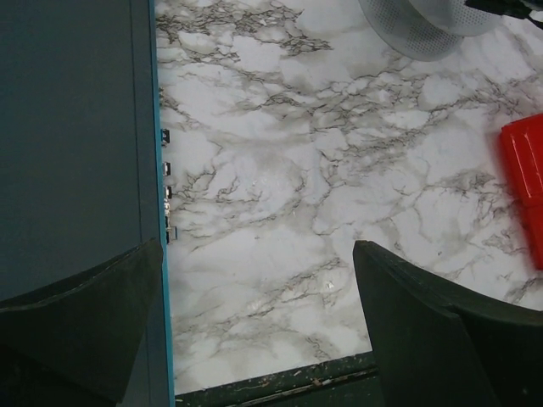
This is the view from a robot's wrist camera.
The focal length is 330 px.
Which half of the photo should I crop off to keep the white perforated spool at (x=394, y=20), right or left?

left

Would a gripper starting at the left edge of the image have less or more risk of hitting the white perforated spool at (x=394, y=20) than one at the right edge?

less

